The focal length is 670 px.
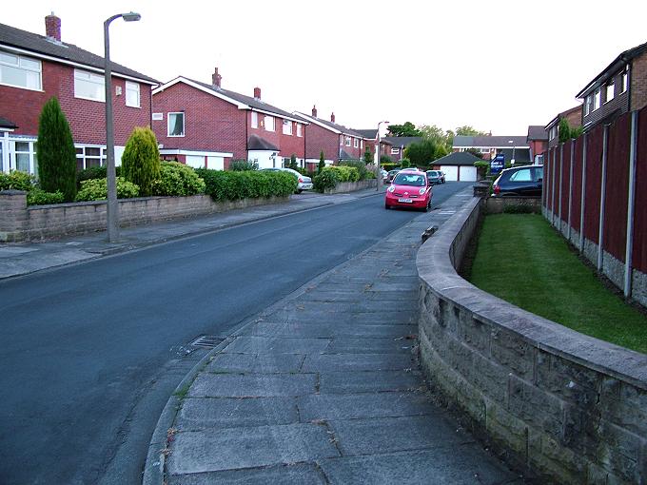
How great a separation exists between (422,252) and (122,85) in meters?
25.9

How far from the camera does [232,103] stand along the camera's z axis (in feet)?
152

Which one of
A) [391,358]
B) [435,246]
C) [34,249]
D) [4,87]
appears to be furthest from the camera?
[4,87]

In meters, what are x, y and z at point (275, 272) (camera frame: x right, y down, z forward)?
(-0.89, 0.55, 12.29)

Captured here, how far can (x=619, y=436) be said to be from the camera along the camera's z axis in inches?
126

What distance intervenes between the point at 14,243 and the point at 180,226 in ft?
18.7

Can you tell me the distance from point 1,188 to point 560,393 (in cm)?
1615

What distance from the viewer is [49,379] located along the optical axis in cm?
606

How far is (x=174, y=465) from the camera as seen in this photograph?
4195mm

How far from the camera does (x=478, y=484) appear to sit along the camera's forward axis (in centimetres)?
377

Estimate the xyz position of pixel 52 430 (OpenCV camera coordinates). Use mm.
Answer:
(-2013, 1397, 4949)

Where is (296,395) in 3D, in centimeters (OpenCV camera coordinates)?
(-22, 126, 550)

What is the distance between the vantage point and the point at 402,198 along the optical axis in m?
28.6

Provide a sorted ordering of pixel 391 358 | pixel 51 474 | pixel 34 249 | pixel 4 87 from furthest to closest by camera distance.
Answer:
pixel 4 87
pixel 34 249
pixel 391 358
pixel 51 474

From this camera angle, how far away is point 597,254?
31.2 ft

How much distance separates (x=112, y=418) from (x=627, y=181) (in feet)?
19.8

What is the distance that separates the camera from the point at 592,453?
11.1 feet

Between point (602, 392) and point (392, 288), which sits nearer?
point (602, 392)

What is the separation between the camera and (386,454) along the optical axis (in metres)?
4.22

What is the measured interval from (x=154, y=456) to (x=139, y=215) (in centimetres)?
1707

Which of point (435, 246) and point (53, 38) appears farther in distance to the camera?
point (53, 38)

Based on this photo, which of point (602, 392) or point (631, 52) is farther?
point (631, 52)

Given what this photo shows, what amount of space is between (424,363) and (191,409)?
2.00m
